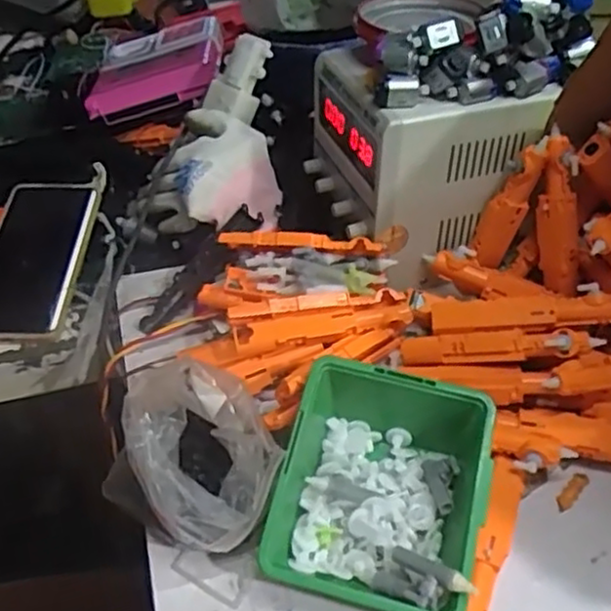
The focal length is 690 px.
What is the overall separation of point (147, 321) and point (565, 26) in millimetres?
352

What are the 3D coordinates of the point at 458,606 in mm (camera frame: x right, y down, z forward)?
(77, 151, 355)

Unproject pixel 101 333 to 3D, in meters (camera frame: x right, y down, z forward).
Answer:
(-0.155, 0.021, 0.531)

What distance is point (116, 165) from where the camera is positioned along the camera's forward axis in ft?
2.171

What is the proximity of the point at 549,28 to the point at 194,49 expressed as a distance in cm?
37.1

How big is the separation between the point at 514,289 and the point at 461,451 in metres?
0.118

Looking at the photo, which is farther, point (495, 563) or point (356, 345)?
point (356, 345)

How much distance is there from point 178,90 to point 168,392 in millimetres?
347

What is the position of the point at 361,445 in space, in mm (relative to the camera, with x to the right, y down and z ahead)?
(35, 87, 438)

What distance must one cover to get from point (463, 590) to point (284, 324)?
18.9 cm

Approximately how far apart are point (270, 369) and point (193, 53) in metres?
0.363

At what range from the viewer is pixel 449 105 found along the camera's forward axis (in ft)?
1.429

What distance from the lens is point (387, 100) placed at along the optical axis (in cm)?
42.6

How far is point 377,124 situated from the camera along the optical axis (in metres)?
0.429

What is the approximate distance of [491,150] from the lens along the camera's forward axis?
1.507ft

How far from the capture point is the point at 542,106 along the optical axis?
17.66 inches

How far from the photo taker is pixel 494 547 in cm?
39.5

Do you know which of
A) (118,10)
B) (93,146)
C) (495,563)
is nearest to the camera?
(495,563)

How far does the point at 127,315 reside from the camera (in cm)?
51.7

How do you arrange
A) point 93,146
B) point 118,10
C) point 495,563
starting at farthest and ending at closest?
1. point 118,10
2. point 93,146
3. point 495,563

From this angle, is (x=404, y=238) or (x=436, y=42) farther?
(x=404, y=238)

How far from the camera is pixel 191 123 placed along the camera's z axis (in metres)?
0.571

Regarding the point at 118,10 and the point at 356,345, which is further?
the point at 118,10
